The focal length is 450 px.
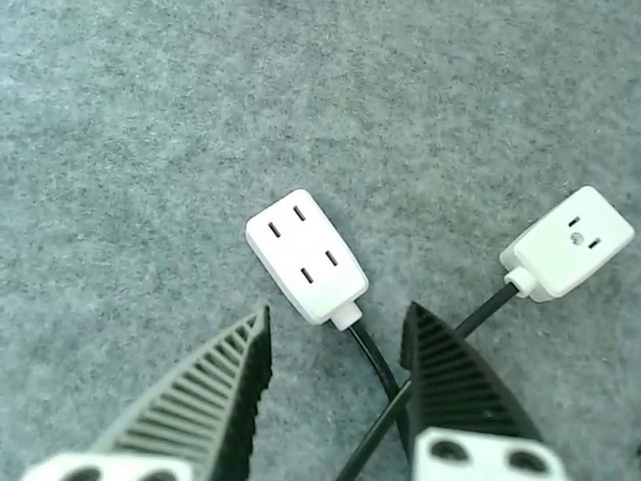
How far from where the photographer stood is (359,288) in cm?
14.7

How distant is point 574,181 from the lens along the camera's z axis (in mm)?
184

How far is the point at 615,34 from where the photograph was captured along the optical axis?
19.9 centimetres

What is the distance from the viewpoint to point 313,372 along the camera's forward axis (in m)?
0.15

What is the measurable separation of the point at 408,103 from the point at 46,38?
0.457 feet

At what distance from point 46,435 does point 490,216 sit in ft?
0.55

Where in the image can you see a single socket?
(570,244)

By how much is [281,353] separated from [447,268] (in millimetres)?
67

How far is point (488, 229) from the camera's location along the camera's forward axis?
6.82 inches

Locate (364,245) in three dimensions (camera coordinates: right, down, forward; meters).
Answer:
(0.020, 0.003, 0.165)

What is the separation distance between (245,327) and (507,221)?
0.12 meters

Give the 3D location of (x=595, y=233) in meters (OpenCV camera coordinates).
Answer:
(0.099, -0.001, 0.160)

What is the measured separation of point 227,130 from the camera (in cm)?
17.0

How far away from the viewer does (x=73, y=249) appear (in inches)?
5.97

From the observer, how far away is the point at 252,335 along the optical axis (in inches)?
4.23

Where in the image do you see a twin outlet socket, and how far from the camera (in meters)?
(305,256), 0.146 meters
